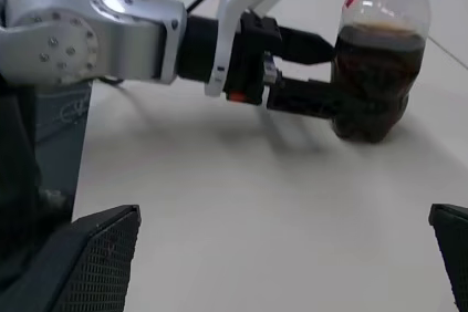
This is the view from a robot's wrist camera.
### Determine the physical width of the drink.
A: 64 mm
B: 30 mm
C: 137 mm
A

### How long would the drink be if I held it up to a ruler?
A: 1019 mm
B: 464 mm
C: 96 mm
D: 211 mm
C

